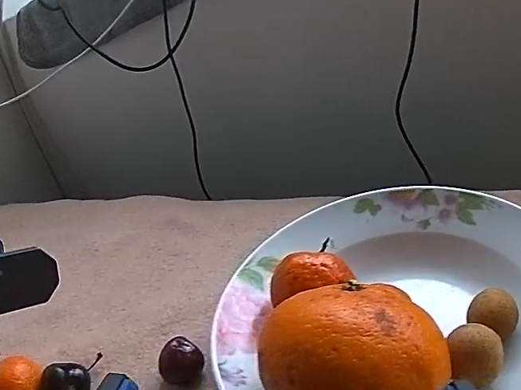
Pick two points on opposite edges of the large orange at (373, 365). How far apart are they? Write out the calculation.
True span ≈ 6.7 cm
Endpoints: (259, 365), (449, 365)
Span in the image = 449 − 259 = 190 px
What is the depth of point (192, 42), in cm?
44.8
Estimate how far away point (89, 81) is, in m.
0.517
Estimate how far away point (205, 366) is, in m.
0.253
